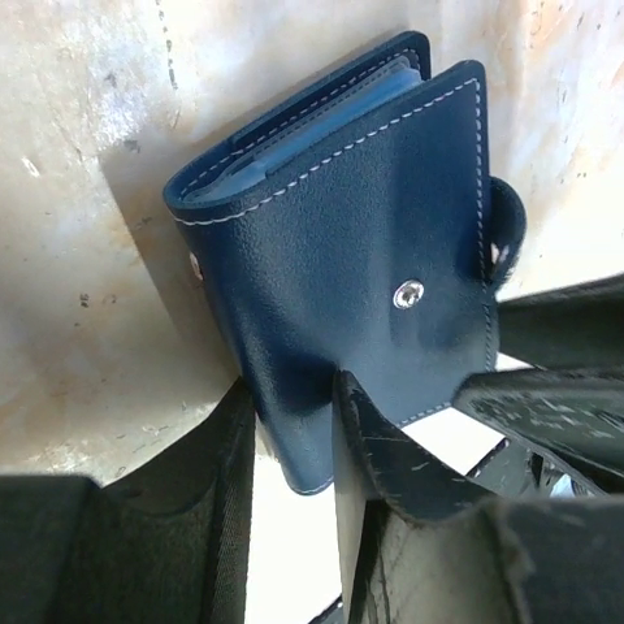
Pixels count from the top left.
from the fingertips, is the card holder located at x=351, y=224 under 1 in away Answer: Nope
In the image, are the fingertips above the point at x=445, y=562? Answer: Yep
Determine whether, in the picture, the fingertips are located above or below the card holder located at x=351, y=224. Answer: Below
